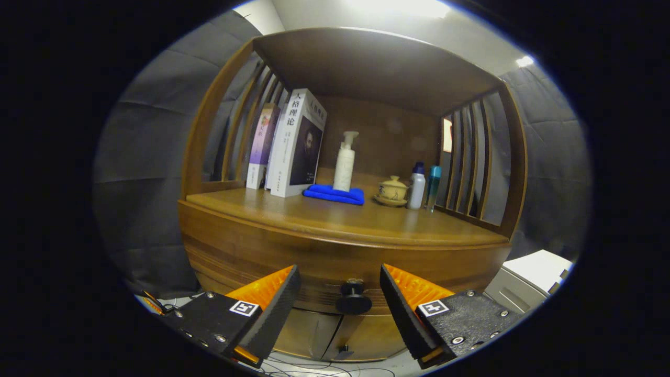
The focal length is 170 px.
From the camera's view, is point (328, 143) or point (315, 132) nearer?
point (315, 132)

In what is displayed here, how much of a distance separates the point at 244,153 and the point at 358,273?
1.129 feet

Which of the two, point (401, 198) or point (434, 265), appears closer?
point (434, 265)

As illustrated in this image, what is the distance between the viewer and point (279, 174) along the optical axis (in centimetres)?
31.5

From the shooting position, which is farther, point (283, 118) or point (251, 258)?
point (283, 118)

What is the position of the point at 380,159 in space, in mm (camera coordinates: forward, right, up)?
(513, 127, 128)

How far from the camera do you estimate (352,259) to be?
0.174 meters

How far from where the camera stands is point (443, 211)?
16.48 inches

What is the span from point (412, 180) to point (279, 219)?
346 mm

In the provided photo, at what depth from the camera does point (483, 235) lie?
20.8 centimetres

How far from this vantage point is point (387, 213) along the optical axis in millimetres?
321

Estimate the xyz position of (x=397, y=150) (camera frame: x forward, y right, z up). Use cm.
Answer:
(50.7, 18.3, 16.3)

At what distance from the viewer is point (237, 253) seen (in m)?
0.175

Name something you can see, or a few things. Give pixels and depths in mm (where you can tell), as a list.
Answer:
- lidded cup [392, 190]: 397 mm
- drawer [335, 262]: 174 mm
- dark round knob [354, 298]
- blue cloth [335, 193]: 378 mm
- pump bottle [345, 162]: 410 mm

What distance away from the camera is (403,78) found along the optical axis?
0.996 feet

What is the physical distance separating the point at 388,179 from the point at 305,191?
0.276 m

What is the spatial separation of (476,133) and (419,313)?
444 mm

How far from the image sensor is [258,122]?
0.332 metres
